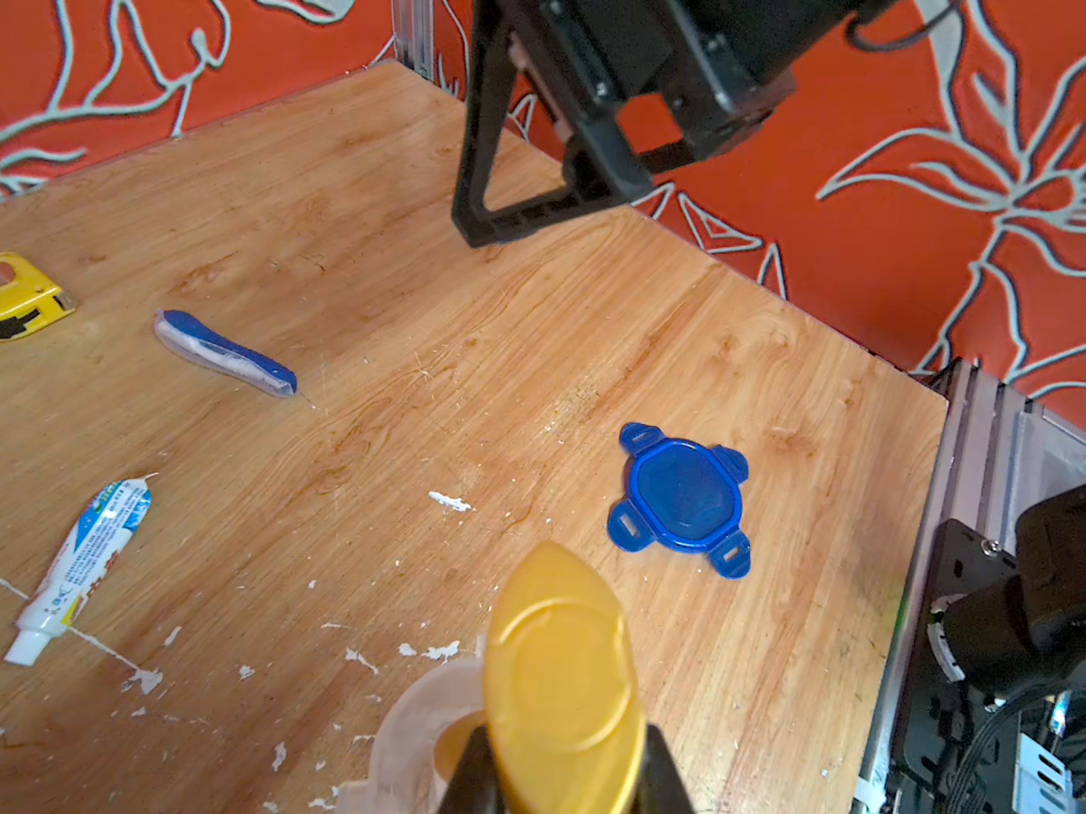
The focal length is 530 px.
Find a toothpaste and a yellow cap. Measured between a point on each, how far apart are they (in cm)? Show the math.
Toothpaste: pixel (105, 527), depth ≈ 33.6 cm
Yellow cap: pixel (566, 717), depth ≈ 8.5 cm
Gap across the image ≈ 29.7 cm
Depth gap = 33.6 - 8.5 = 25.1 cm
Total distance = √(gap across the image² + depth gap²) = √(29.7² + 25.1²) = 38.9 cm
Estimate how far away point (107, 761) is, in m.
0.287
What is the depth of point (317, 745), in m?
0.311
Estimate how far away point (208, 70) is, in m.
0.536
